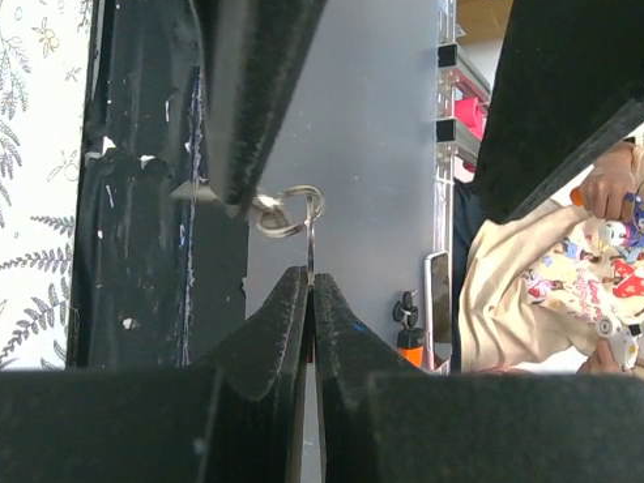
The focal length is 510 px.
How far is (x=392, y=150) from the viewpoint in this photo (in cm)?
57.4

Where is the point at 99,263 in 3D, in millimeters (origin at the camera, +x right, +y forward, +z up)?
(-117, 268, -11)

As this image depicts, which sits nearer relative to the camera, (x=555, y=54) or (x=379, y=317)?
(x=555, y=54)

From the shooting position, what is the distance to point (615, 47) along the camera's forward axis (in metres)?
0.084

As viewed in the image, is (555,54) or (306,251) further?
(306,251)

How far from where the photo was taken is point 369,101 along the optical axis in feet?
1.719

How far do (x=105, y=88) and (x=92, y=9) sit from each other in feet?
0.131

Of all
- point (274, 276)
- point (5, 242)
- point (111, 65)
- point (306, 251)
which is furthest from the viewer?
point (306, 251)

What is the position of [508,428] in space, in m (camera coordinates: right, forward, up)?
(0.012, 0.032, -0.012)

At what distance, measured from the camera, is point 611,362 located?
3.097 feet

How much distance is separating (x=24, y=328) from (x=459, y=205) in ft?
2.708

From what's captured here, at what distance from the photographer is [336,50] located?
0.467 meters

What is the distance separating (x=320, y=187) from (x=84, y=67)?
23.1cm

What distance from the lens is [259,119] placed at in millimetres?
71

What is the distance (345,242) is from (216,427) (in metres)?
0.456

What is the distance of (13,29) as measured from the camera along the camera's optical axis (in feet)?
0.738

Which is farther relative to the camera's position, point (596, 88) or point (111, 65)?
point (111, 65)

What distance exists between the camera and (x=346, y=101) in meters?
0.485

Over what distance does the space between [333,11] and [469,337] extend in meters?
0.701

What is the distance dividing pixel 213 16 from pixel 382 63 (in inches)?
19.93

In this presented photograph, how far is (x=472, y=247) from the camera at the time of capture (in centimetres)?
97.0

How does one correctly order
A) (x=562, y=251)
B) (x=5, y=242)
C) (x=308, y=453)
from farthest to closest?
(x=562, y=251), (x=5, y=242), (x=308, y=453)

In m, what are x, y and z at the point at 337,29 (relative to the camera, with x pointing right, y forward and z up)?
(0.015, 0.469, 0.198)
